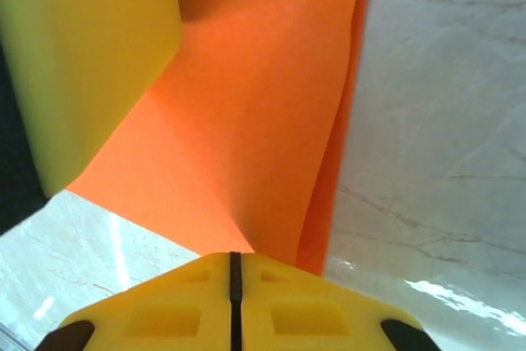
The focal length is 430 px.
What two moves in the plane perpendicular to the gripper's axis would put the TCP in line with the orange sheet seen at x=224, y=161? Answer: The gripper should go 3 millimeters left and 22 millimeters up.
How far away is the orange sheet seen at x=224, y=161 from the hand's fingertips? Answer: 25 millimeters away.
